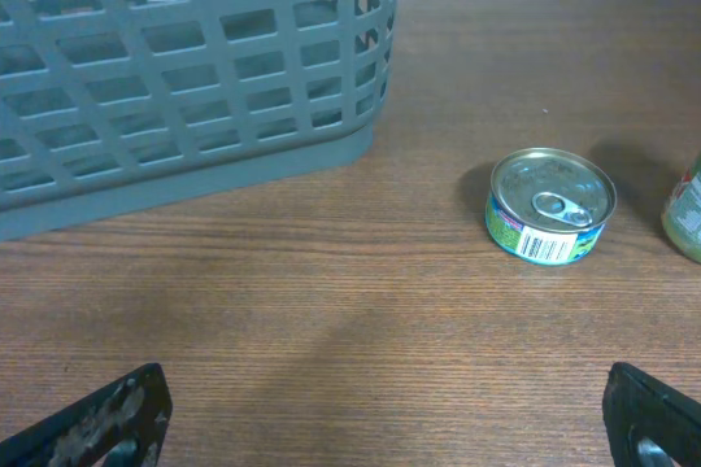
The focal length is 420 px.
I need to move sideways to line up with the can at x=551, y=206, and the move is 96mm right.
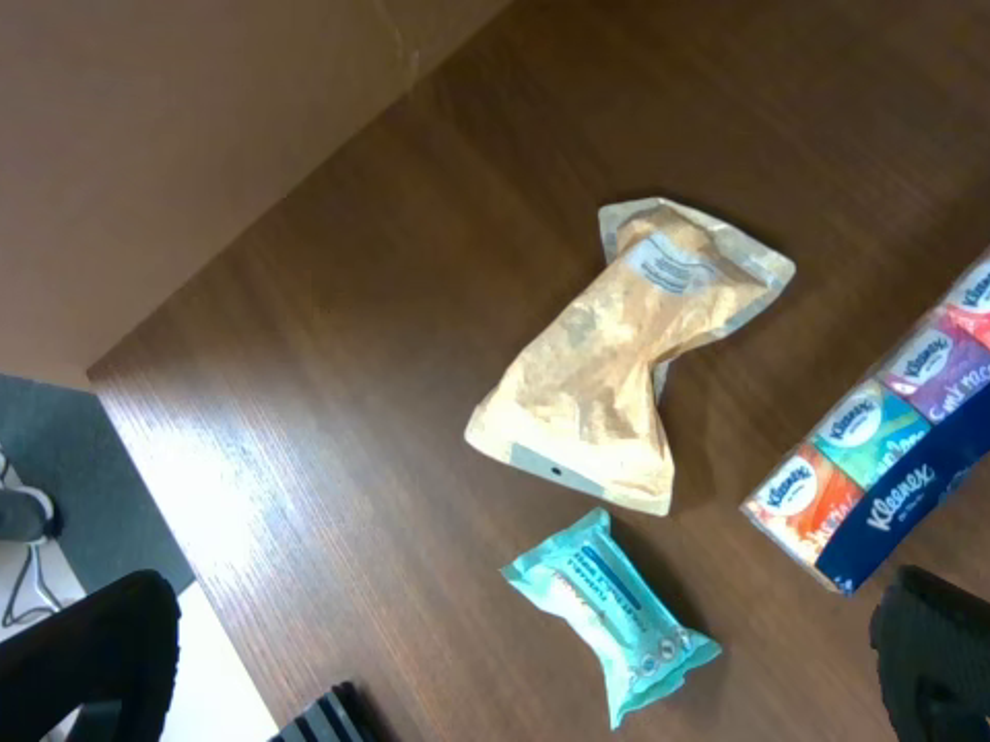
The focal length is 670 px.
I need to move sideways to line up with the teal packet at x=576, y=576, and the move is 15mm right.
